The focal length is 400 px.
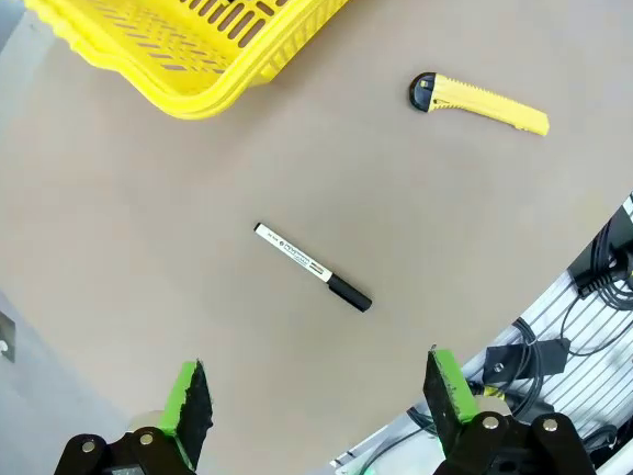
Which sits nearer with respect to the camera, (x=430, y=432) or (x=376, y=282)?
(x=376, y=282)

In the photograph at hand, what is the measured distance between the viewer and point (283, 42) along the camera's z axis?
18.0 cm

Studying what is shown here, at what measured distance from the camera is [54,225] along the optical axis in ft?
1.324

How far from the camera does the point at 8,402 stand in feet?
5.180

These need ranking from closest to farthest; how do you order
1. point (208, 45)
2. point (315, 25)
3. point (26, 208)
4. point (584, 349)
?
point (315, 25) → point (208, 45) → point (26, 208) → point (584, 349)

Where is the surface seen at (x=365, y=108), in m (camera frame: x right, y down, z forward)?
(0.046, -0.120, 0.352)

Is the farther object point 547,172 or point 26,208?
point 26,208

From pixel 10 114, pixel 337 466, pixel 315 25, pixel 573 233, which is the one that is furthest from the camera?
pixel 10 114

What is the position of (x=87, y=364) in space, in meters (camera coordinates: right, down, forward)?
(-0.308, 0.167, 0.450)

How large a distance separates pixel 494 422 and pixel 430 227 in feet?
0.973

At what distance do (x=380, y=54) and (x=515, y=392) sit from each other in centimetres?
54.0

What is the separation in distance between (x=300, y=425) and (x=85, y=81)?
0.471 meters

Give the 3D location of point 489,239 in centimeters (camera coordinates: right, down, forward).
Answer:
(17.5, 0.1, 37.4)

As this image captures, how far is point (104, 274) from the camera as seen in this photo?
0.413 m

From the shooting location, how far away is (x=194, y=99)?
0.178m

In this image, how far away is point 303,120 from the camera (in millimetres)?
359

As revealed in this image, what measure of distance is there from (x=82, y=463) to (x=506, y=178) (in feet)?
1.287

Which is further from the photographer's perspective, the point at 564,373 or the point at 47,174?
the point at 564,373

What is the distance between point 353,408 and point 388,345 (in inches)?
3.72

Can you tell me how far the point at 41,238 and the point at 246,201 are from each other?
0.906 feet

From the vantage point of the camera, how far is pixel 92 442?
85 millimetres

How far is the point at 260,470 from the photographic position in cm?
46.9

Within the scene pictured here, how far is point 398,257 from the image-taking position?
15.16 inches
